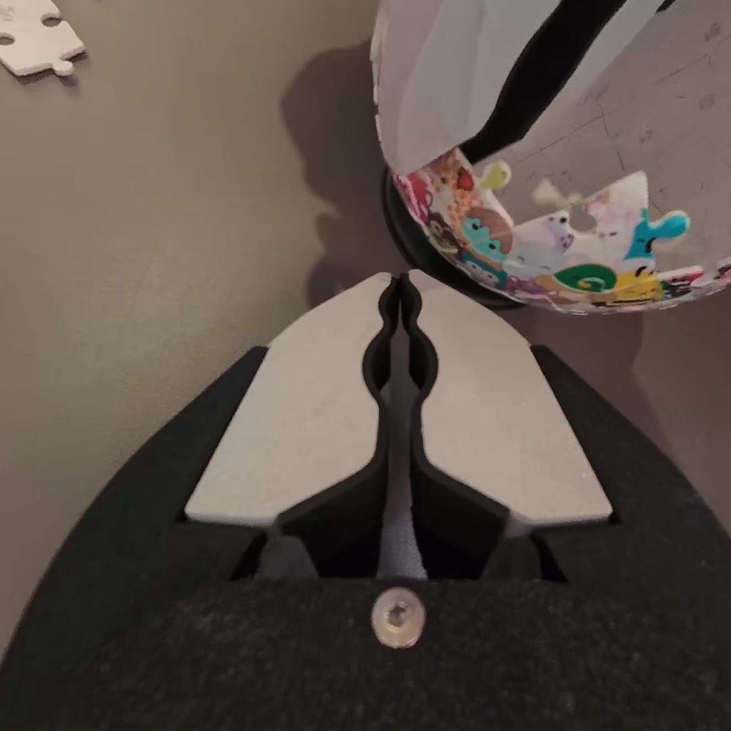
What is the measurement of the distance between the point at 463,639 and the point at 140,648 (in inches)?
1.34

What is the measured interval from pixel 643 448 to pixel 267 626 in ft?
0.200

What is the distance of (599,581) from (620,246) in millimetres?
66

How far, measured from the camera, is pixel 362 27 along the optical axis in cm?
18.4

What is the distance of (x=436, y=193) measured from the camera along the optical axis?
10.4cm

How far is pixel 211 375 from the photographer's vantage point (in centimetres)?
14.3

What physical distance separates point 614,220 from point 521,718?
0.082 m

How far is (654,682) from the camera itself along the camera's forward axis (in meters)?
0.046

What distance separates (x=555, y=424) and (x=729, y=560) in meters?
0.028

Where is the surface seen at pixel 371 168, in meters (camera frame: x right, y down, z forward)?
(0.003, -0.081, 0.171)

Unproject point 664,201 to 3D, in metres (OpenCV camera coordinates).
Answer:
(0.072, -0.040, 0.096)

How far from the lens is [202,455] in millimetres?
77

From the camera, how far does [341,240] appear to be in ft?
0.534

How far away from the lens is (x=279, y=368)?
9.2 centimetres

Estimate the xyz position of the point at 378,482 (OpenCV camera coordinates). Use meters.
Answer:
(0.003, 0.018, 0.075)

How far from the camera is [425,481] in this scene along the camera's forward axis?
72 millimetres

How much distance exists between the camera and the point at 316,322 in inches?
4.11
